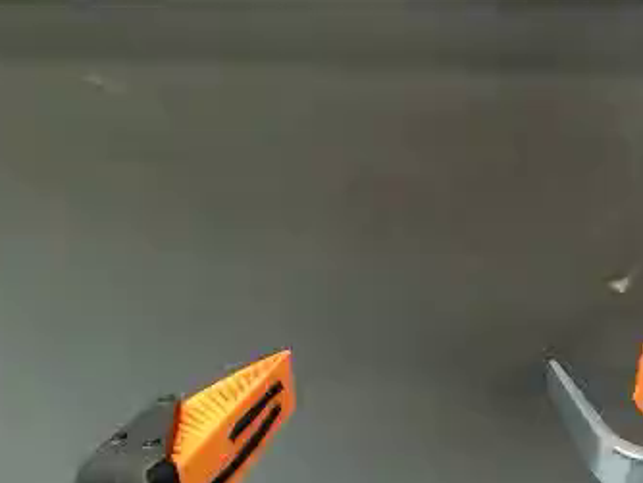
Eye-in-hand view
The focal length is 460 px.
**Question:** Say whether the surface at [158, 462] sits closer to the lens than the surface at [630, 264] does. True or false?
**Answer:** true

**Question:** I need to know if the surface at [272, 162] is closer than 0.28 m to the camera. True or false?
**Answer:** true

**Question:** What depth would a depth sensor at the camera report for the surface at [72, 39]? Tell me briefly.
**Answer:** Maybe 0.219 m.

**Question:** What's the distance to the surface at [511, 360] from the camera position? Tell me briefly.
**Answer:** 0.203 m or so.

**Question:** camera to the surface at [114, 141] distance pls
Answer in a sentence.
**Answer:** That's 0.232 m.

